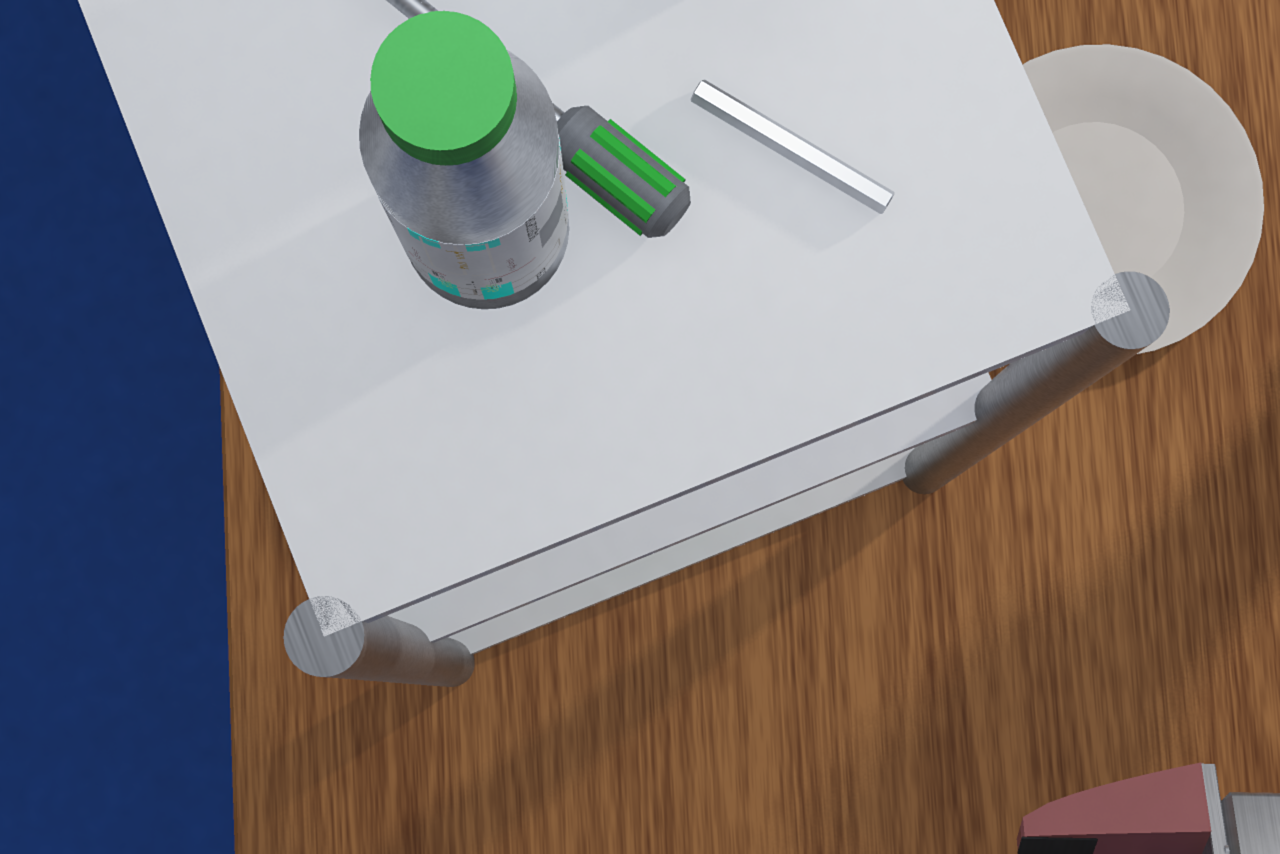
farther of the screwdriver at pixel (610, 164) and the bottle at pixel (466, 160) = screwdriver
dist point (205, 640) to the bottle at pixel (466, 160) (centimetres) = 127.8
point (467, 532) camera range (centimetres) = 57.7
